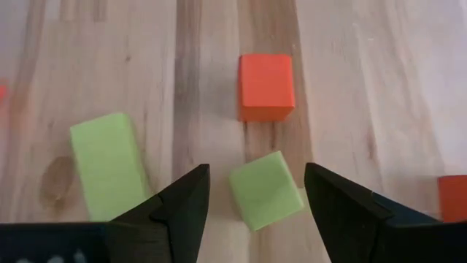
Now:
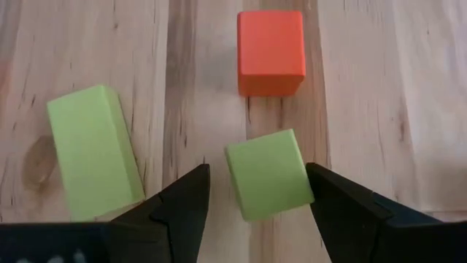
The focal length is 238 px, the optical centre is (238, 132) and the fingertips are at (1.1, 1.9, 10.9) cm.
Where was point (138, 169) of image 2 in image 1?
[150, 186]
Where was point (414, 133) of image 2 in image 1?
[380, 152]
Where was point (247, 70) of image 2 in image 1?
[248, 103]
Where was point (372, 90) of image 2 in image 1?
[346, 117]
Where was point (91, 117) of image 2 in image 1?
[111, 140]
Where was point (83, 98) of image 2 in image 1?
[104, 123]
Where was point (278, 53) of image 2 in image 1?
[272, 89]
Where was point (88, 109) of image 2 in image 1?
[108, 133]
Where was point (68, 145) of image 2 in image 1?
[90, 164]
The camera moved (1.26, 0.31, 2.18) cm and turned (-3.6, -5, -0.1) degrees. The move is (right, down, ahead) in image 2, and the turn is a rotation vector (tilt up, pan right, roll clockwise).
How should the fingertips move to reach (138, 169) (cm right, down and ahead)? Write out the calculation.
In image 1: (150, 186)
Lens distortion: small
Without the rotation = (150, 186) rotated by (3.6, 5, 0.1) degrees = (174, 169)
Disparity in x = 174 - 138 = 36 px
Pixels from centre = 174 - 238 = -64 px
Depth = (focal length * move right - pixels from centre * move ahead) / disparity = (238 * 1.26 - (-64) * 2.18) / 36 = (299.88 - (-139.52)) / 36 = 439.4 / 36 = 12.2 cm
Right of the camera = (x - centre x) * depth / focal length = (138 - 238) * 12.2 / 238 = -5.1 cm
Down from the camera = (y - centre y) * depth / focal length = (169 - 132) * 12.2 / 238 = 1.9 cm
From the fingertips = (right, down, depth) - fingertips = (-5.1, 1.9, 12.2) - (1.1, 1.9, 10.9) = (-6.2, 0.0, 1.3) cm
Between the fingers? no
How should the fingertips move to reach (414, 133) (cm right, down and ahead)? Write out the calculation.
In image 1: (380, 152)
Lens distortion: small
Without the rotation = (380, 152) rotated by (3.6, 5, 0.1) degrees = (409, 138)
Disparity in x = 409 - 414 = -5 px, too small to triangulate
Depth ≈ 12.8 cm
Right of the camera = (x - centre x) * depth / focal length = (414 - 238) * 12.8 / 238 = 9.5 cm
Down from the camera = (y - centre y) * depth / focal length = (133 - 132) * 12.8 / 238 = 0.1 cm
From the fingertips = (right, down, depth) - fingertips = (9.5, 0.1, 12.8) - (1.1, 1.9, 10.9) = (8.4, -1.8, 1.9) cm
Between the fingers? no
